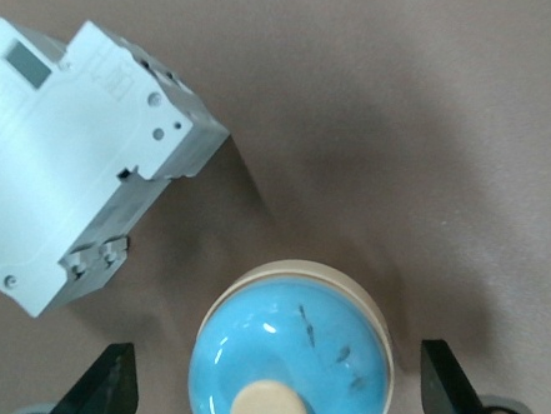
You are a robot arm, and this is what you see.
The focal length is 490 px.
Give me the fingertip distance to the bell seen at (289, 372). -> 42 millimetres
